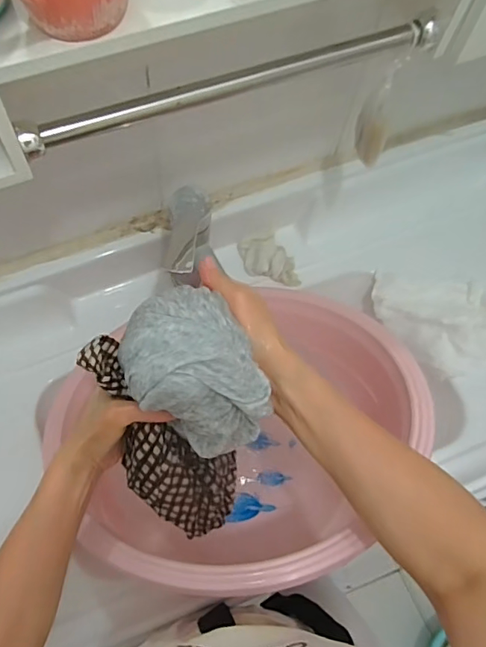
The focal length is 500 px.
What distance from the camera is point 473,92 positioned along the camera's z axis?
0.744 meters

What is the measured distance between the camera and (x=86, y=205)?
23.87 inches

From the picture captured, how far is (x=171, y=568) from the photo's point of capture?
0.410 meters

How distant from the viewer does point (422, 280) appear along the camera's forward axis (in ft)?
2.535

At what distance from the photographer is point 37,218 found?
0.595 metres

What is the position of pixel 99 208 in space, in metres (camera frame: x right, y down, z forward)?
(-0.179, -0.139, 0.616)

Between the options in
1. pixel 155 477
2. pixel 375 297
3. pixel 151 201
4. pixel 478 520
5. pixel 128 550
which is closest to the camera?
pixel 478 520

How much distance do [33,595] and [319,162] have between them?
61.6cm

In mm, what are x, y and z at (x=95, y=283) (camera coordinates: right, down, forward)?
(-205, -52, 672)

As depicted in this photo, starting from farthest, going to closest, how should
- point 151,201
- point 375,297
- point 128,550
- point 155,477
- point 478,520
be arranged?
point 375,297
point 151,201
point 128,550
point 155,477
point 478,520

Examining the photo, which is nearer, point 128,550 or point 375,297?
point 128,550

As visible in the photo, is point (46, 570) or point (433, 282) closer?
point (46, 570)

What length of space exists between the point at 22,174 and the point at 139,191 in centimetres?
23.1

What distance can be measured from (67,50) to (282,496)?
1.633 ft

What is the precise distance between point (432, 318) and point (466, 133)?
30.0 cm

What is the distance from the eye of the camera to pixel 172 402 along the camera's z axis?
326 mm

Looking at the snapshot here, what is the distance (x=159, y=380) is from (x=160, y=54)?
0.453 m

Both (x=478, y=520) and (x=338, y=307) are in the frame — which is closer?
(x=478, y=520)

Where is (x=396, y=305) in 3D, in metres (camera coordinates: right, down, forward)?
(0.211, -0.021, 0.727)

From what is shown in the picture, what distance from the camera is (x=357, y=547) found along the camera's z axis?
1.324 ft

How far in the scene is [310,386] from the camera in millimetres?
385

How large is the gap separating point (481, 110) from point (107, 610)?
0.842 metres

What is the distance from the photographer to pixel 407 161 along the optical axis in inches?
32.09
